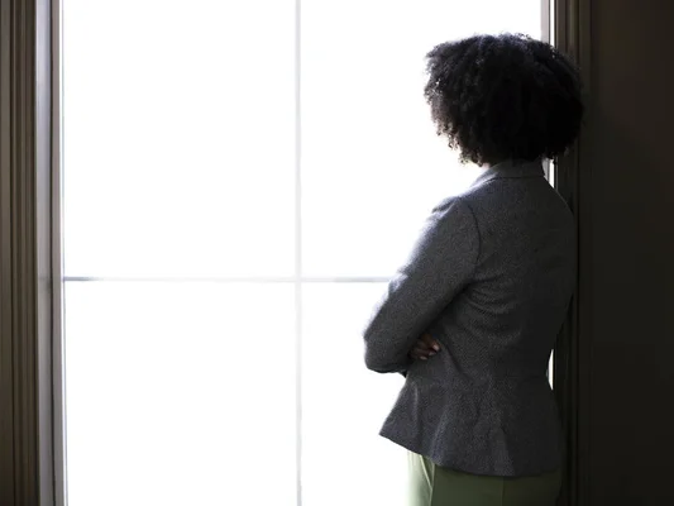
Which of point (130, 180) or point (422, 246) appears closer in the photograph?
point (422, 246)

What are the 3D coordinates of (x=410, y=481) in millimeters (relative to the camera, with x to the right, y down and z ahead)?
(134, 418, 1296)

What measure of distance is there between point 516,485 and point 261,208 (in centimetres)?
85

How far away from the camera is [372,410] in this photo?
170 cm

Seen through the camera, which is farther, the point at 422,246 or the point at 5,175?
the point at 5,175

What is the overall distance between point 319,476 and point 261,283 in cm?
49

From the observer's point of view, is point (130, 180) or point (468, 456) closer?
point (468, 456)

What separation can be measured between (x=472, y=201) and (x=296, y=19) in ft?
2.46

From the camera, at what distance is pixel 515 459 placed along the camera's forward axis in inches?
46.5

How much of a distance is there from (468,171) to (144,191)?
77 cm

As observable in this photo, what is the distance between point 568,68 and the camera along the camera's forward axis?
4.20 ft

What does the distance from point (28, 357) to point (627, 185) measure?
1404 millimetres

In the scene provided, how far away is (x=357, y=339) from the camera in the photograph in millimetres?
1684

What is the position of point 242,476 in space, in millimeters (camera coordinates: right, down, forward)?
(-231, 544, 1718)

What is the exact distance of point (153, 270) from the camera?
1.70m

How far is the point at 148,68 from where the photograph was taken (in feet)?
5.53

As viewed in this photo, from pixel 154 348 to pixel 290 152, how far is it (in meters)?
0.58

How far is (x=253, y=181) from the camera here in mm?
1683

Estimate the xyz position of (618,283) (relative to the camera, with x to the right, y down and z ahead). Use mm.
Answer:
(620, 68, 1564)

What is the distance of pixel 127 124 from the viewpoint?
1697mm

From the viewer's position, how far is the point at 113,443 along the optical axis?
5.67 ft
